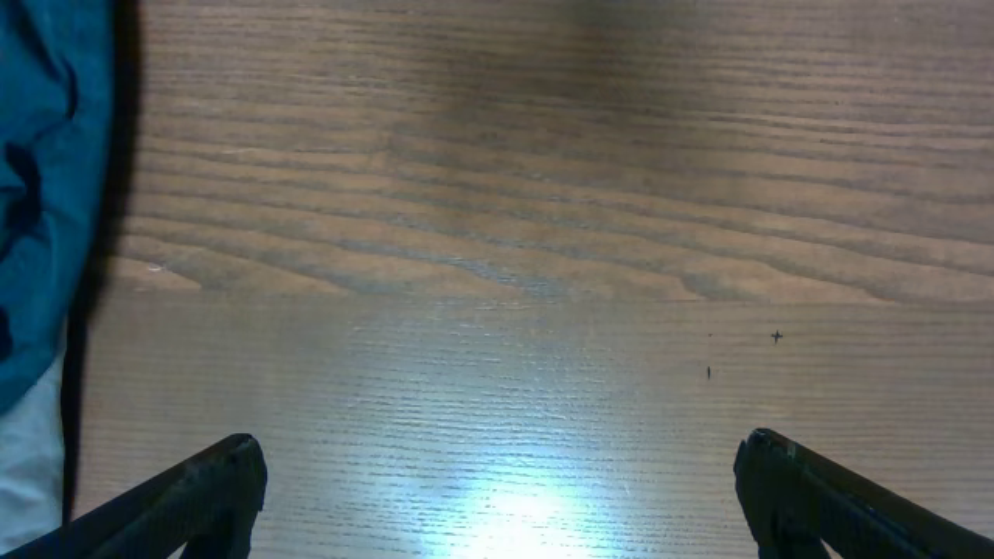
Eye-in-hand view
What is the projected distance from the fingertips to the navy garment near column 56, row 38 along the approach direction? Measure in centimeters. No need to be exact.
17 cm
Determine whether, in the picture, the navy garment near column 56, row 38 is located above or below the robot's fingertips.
above
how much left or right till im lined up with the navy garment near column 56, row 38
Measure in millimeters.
left by 196 mm
